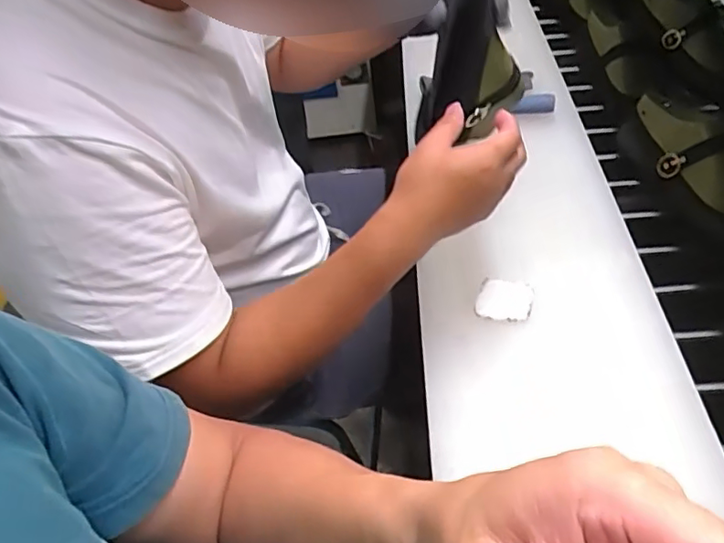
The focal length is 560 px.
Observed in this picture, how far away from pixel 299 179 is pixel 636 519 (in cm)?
63.7

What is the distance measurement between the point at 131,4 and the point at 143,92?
63 millimetres

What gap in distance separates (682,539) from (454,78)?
0.548 metres

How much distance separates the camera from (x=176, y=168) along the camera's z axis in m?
0.440

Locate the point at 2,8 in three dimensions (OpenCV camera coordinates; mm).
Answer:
(-229, -168, 376)

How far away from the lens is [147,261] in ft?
1.400

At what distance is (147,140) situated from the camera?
409 mm

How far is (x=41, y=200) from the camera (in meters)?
0.373

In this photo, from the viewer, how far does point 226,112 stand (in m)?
0.555

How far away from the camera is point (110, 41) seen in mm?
412

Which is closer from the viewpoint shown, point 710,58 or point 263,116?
point 263,116

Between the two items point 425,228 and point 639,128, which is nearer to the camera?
point 425,228

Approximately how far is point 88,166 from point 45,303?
0.341ft

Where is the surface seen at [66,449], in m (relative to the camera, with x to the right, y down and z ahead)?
(-0.142, 0.086, 0.281)

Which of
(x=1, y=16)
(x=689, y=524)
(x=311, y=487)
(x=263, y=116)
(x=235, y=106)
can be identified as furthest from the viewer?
(x=263, y=116)

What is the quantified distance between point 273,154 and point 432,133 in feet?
0.923

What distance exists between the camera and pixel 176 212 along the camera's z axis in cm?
44.5

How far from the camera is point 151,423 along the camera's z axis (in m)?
0.325

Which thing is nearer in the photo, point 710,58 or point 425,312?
point 425,312

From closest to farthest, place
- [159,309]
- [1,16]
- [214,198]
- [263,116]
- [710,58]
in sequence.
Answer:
[1,16]
[159,309]
[214,198]
[263,116]
[710,58]

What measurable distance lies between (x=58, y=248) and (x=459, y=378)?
0.380 metres

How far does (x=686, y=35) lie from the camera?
85.5 cm

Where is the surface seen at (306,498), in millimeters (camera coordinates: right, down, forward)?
(-32, 133, 333)
